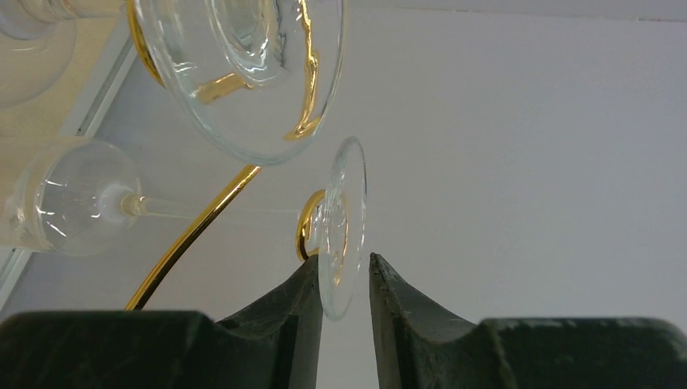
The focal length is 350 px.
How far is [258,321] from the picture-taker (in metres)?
0.074

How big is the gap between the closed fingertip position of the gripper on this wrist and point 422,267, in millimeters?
174

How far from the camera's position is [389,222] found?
325mm

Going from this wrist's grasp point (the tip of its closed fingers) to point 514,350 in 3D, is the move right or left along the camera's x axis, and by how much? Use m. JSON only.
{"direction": "right", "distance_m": 0.017}

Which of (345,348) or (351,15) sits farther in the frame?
(351,15)

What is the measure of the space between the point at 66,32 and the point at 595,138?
1.681 ft

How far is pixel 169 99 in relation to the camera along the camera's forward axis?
426mm

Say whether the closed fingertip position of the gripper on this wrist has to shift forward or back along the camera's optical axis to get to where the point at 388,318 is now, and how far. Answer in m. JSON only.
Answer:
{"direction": "back", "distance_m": 0.068}

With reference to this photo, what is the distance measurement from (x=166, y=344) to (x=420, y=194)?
30.8 cm

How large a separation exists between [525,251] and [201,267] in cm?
30.1

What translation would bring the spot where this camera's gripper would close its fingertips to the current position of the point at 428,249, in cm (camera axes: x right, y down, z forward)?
(7.1, 1.8, 16.2)

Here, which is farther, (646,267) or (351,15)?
(351,15)

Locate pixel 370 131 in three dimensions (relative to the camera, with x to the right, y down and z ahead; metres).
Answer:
(0.021, -0.069, 0.358)

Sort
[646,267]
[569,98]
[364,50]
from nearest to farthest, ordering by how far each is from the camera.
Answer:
[646,267] → [569,98] → [364,50]

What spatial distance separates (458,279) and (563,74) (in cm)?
22.4

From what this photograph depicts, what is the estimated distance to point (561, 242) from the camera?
0.293 m

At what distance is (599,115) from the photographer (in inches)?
12.58

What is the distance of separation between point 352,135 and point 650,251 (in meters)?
0.275

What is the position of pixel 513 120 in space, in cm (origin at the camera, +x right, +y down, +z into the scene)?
(15.5, -7.5, 33.3)

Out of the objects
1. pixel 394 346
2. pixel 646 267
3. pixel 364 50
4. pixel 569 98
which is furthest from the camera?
pixel 364 50

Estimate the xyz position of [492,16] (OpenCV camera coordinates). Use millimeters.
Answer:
(151, -195, 371)

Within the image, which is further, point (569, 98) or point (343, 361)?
point (569, 98)

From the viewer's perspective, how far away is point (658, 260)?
279 millimetres

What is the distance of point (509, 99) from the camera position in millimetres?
340

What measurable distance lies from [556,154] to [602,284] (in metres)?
0.117

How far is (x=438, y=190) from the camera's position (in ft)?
1.068

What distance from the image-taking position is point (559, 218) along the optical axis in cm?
29.9
